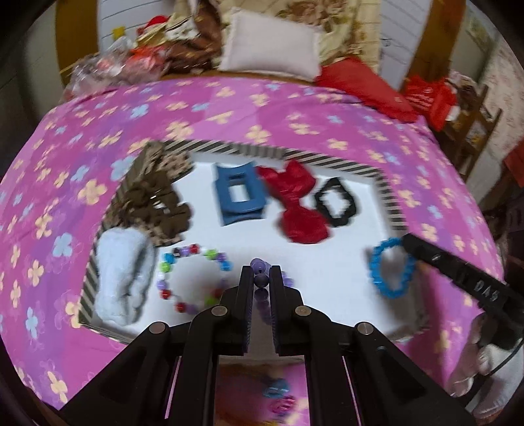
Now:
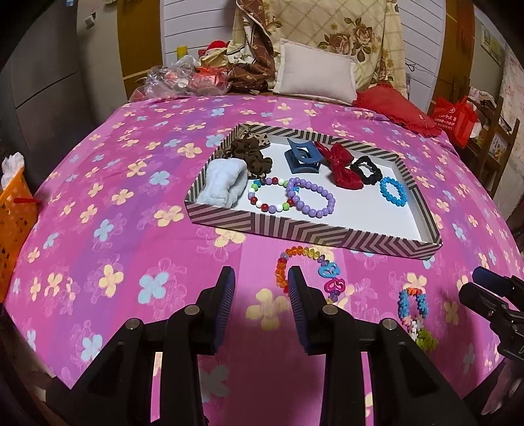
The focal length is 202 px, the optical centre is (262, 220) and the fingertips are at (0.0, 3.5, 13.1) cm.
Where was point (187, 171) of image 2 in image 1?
[90, 231]
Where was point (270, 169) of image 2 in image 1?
[188, 222]
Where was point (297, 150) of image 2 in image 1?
[227, 188]
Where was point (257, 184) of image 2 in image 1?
[168, 262]
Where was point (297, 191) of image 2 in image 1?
[227, 270]
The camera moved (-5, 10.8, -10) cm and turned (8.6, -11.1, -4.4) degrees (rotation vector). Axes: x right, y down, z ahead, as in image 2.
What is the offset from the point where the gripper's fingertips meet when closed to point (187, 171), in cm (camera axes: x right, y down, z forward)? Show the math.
Match in image 1: (90, 231)
Lens distortion: significant, but it mostly cancels in the depth
Corrected for the turn = (90, 231) rotated by (-8.6, 11.1, 4.4) degrees = (145, 248)
Shift in y = 248 - 171 = 77 px
Pixels from centre = 248 - 220 = 28 px
Depth = (focal length · move down - pixels from centre · move ahead) / shift = (202 · 10.8 - 28 · (-10)) / 77 = (2181.6 - (-280)) / 77 = 2461.6 / 77 = 32.0 cm
Right of the camera ≈ -12.6 cm
Down from the camera ≈ -8.2 cm
From the fingertips = (right, down, depth) - fingertips = (-12.6, -8.2, 32.0) - (0.0, 3.5, 13.1) = (-12.6, -11.7, 18.9) cm
Is that point where the fingertips would close? no
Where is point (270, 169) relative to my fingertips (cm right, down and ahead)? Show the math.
Match in image 1: (188, 222)
Lens distortion: small
Corrected for the turn = (188, 222) rotated by (-8.6, 11.1, 4.4) degrees = (228, 248)
Shift in y = 248 - 169 = 79 px
Pixels from centre = 248 - 220 = 28 px
Depth = (focal length · move down - pixels from centre · move ahead) / shift = (202 · 10.8 - 28 · (-10)) / 79 = (2181.6 - (-280)) / 79 = 2461.6 / 79 = 31.2 cm
Right of the camera ≈ 1.2 cm
Down from the camera ≈ -8.0 cm
From the fingertips = (right, down, depth) - fingertips = (1.2, -8.0, 31.2) - (0.0, 3.5, 13.1) = (1.2, -11.5, 18.1) cm
Is that point where the fingertips would close? no
